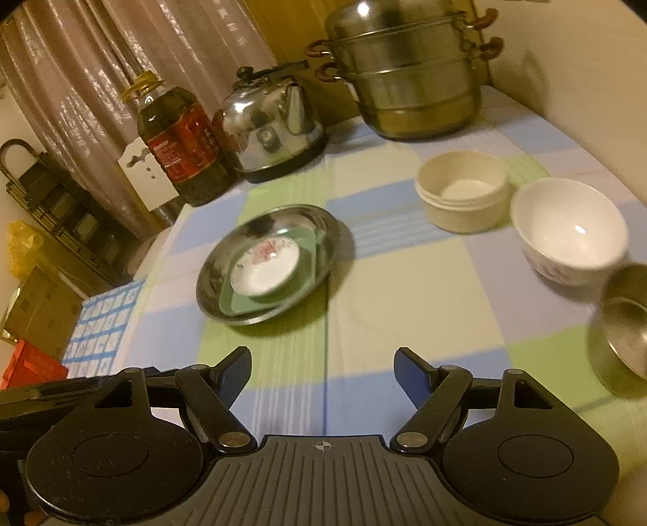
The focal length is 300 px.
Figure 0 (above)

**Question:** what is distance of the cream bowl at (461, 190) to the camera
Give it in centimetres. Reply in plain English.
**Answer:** Roughly 37.2 centimetres.

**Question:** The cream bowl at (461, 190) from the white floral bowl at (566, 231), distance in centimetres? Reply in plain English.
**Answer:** About 16.6 centimetres.

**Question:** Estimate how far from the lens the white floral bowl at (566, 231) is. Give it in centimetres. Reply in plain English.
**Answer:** 23.6 centimetres from the camera.

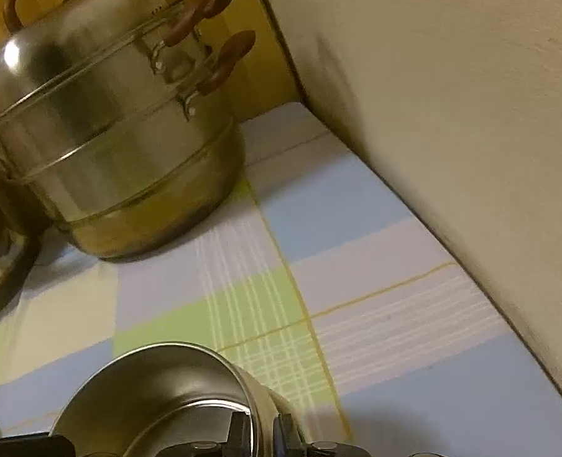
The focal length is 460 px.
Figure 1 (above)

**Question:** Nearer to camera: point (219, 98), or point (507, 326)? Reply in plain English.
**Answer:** Point (507, 326) is the nearer one.

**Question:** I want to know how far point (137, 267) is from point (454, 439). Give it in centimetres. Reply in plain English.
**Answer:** Best guess: 38.1 centimetres.

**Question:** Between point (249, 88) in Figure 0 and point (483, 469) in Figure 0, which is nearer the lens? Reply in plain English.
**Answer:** It looks like point (483, 469) in Figure 0 is nearer.

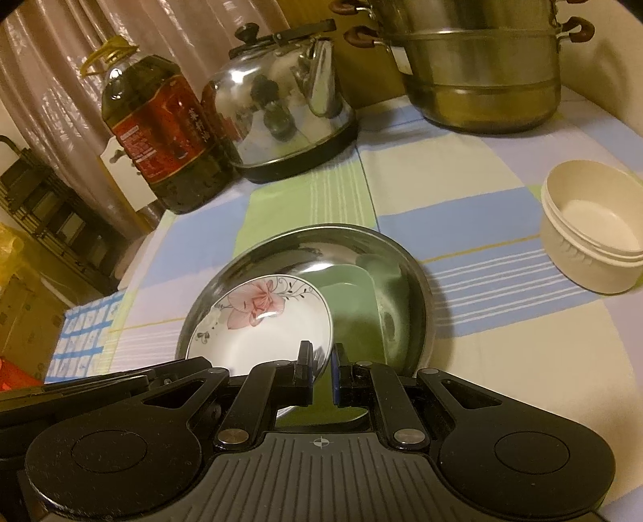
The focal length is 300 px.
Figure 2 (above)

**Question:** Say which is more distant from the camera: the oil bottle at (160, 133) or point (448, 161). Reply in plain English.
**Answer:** the oil bottle at (160, 133)

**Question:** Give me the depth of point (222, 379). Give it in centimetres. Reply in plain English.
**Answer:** Its depth is about 8.6 centimetres.

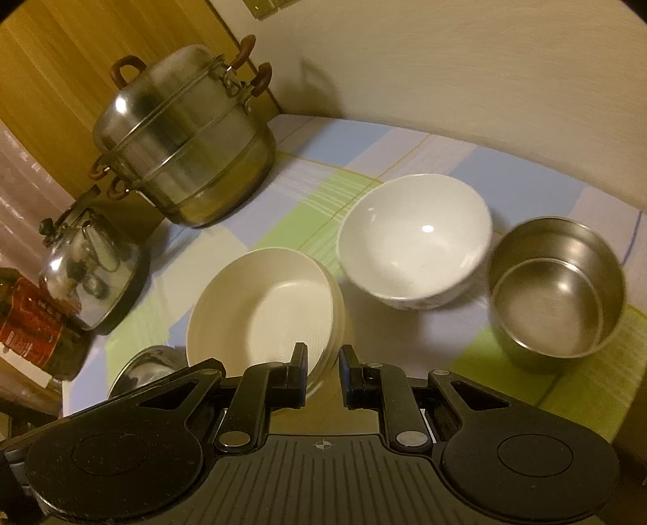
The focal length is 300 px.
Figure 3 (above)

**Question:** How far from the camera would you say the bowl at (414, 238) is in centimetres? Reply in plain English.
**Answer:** Approximately 26.0 centimetres.

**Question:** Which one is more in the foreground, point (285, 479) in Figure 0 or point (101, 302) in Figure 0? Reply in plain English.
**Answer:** Point (285, 479) in Figure 0, by the look of it.

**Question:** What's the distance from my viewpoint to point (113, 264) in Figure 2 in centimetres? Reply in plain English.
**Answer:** About 189.6 centimetres.

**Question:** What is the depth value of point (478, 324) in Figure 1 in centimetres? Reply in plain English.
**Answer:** It's roughly 28.4 centimetres from the lens.

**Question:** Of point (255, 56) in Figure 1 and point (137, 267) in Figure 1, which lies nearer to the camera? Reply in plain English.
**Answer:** Going with point (137, 267) in Figure 1.

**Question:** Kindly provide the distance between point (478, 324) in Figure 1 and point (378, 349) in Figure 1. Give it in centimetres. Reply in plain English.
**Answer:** The distance is about 7.0 centimetres.

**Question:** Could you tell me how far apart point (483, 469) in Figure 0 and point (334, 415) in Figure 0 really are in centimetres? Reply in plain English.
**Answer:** Straight line: 22.9 centimetres.

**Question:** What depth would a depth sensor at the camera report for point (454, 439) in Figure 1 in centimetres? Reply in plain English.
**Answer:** Estimated at 22.8 centimetres.

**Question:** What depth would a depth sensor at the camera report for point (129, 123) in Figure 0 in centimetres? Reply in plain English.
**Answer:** Roughly 140.3 centimetres from the viewpoint.

